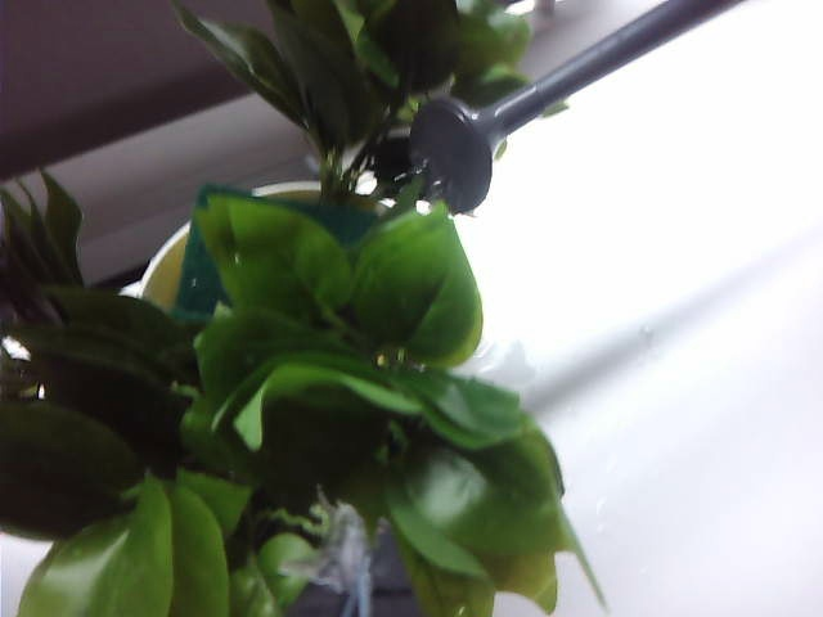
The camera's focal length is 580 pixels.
Q: How far is the fingertip position from the potted plant seen at [215, 455]? Tell me briefly.
A: It's 96 mm.
